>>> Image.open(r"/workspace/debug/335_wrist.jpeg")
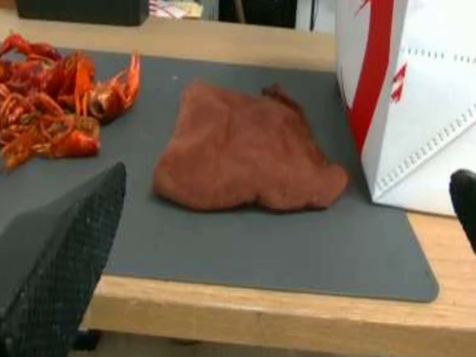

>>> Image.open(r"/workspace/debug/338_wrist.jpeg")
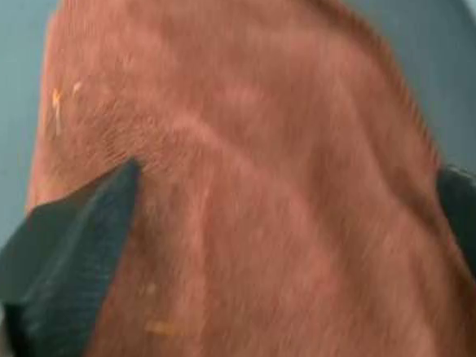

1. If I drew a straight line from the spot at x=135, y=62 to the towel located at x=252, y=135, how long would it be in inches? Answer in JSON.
{"result_in": 2.0}
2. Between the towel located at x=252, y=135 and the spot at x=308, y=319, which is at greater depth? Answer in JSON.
{"result": "towel located at x=252, y=135"}
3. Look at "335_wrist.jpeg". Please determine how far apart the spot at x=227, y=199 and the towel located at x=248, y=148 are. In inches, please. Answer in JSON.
{"result_in": 2.1}
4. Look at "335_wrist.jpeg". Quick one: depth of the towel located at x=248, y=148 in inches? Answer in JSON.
{"result_in": 13.6}
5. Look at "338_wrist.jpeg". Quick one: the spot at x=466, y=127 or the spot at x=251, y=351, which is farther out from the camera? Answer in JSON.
{"result": "spot at x=466, y=127"}
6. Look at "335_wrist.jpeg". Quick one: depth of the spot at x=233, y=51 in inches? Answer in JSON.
{"result_in": 26.5}
